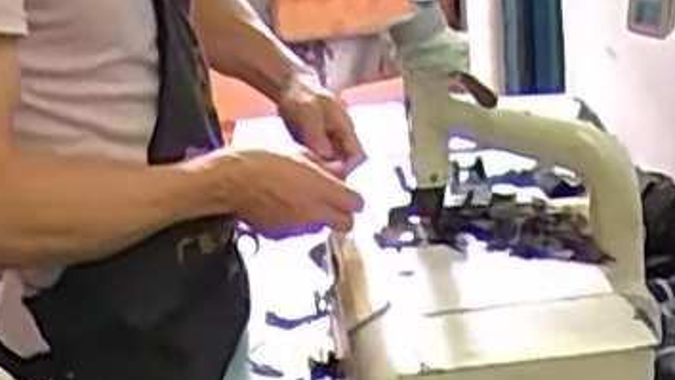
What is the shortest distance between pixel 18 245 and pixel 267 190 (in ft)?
0.70

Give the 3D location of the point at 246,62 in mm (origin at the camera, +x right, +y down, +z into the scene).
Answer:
(-85, -121, 1089)

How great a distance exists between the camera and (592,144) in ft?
2.90

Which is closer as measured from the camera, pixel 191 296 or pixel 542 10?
pixel 191 296

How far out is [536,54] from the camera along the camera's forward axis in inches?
79.56

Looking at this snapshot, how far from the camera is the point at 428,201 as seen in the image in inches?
37.90

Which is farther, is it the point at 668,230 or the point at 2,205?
the point at 668,230

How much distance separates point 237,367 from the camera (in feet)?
3.38

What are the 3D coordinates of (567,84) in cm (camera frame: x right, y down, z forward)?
(32.5, -14.9, 158.7)

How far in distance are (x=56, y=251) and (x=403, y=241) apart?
29.9cm

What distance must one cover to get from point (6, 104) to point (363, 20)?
1.84m

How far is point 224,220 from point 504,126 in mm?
242

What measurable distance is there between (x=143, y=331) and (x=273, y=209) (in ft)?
0.47

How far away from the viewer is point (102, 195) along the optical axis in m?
0.84

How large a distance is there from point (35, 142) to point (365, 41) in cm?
184.2

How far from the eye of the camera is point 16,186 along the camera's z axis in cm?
77.0

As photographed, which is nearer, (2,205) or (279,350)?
(2,205)

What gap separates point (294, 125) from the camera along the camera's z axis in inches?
40.38

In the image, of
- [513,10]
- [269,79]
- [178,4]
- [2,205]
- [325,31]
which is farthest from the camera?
[325,31]

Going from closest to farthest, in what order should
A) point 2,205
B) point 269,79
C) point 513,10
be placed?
point 2,205 < point 269,79 < point 513,10

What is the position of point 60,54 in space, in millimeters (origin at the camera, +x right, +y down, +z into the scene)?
(-202, -99, 852)

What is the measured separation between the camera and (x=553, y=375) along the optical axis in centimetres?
78.1

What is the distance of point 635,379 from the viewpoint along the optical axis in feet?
2.59
